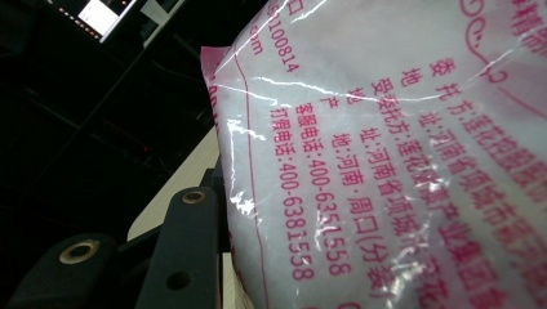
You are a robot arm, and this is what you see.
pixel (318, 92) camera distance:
87 mm
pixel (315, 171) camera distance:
77 mm
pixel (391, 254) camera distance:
61 mm
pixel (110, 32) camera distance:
1613 mm
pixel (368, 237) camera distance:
65 mm
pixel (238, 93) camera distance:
95 mm
